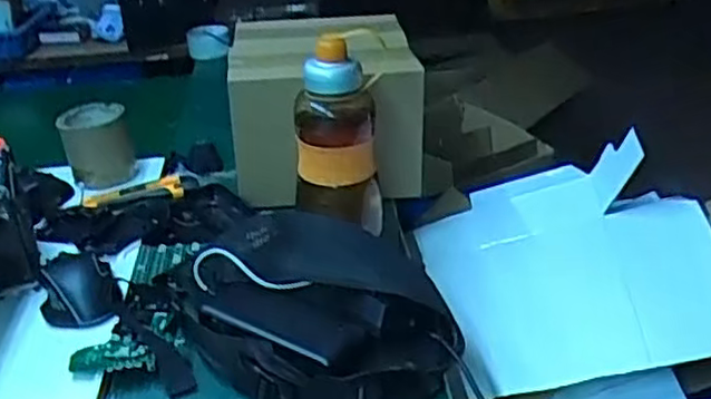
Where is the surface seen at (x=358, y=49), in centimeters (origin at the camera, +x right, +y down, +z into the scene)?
(0.3, -18.7, 93.6)

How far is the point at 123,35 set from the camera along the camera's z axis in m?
1.51

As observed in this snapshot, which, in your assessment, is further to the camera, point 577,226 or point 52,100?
point 52,100

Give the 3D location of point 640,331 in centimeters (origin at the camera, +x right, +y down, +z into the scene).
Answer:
(34.7, 16.1, 91.4)

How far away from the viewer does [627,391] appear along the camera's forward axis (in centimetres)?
73.7

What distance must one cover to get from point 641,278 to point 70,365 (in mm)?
656

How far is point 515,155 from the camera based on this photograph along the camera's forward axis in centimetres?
142.3

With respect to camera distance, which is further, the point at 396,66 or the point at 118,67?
the point at 118,67

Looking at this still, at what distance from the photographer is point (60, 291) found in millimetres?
717

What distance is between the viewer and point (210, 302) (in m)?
0.71

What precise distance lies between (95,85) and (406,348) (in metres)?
1.08

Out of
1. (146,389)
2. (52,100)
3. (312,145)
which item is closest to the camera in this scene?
(146,389)

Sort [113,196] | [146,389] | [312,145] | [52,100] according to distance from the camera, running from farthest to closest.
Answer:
[52,100] > [113,196] > [312,145] > [146,389]

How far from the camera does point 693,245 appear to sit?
0.91 meters

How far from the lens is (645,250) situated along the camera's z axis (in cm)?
91.8

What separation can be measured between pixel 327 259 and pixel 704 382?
38.9cm

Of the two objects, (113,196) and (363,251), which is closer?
(363,251)

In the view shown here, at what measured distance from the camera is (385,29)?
101.5 centimetres

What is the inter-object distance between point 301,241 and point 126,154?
31.7 centimetres

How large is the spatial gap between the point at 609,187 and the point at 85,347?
0.61 metres

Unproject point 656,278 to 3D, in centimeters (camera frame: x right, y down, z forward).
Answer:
(36.9, 9.6, 91.7)

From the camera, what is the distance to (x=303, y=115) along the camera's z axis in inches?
28.89

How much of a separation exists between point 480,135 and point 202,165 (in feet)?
2.29
